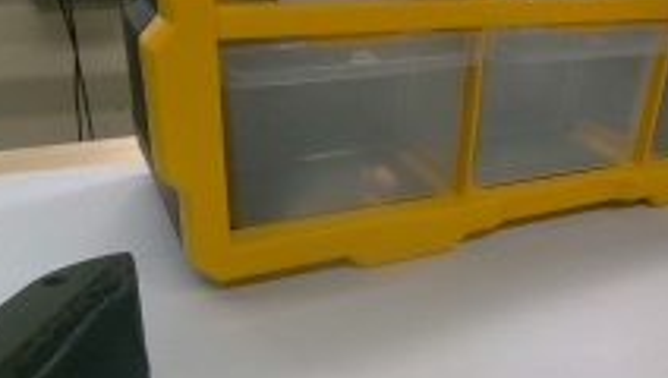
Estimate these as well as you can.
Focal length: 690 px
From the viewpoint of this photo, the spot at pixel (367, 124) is 31.1 centimeters away.
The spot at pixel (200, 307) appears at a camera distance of 29.3 centimeters.
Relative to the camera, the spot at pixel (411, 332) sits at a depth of 27.8 centimeters.
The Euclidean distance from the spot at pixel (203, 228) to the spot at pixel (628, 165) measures 24.4 centimeters.
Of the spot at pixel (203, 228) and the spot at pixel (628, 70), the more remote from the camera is the spot at pixel (628, 70).
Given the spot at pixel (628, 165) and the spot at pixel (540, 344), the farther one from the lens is the spot at pixel (628, 165).
